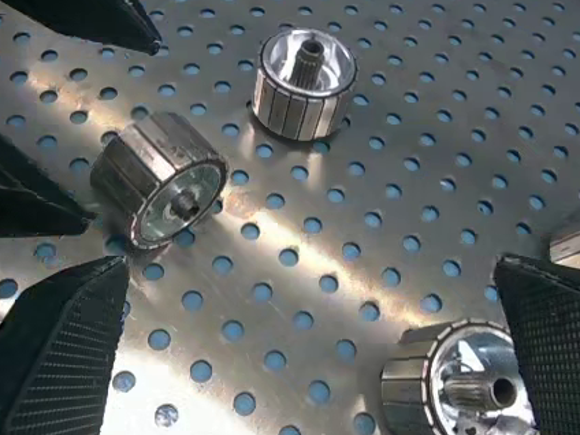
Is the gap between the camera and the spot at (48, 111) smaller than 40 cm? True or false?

true

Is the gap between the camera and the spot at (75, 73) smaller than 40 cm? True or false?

true

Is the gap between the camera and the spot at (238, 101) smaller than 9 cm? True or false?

false

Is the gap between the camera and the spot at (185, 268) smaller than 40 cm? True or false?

true

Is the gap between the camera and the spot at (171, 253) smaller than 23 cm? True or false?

true

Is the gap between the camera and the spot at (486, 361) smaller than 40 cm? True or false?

true

